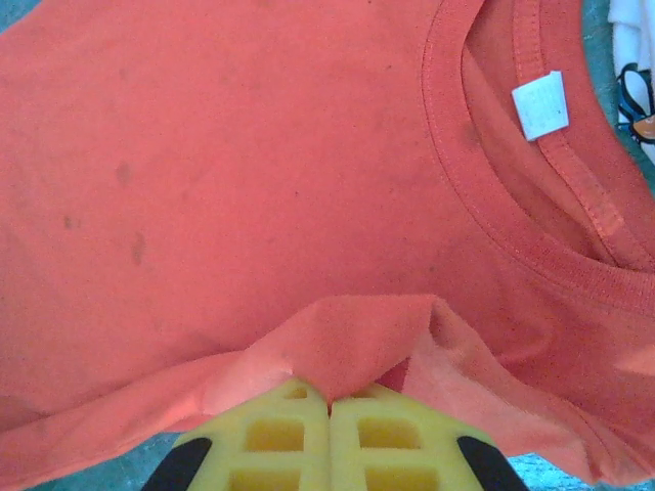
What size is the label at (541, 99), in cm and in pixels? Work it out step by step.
True span ~ 2.5 cm
Edge pixels: (535, 80), (551, 131)
Span in the image = sqrt((551 - 535)**2 + (131 - 80)**2) = 53 px
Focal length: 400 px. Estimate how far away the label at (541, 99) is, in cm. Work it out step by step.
Depth = focal length * true span / span in the image = 400 * 2.5 / 53 = 18.9 cm
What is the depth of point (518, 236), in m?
0.196
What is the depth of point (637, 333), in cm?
17.7
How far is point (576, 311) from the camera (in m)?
0.186
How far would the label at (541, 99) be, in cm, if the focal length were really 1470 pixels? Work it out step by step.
Depth = focal length * true span / span in the image = 1470 * 2.5 / 53 = 69.3 cm
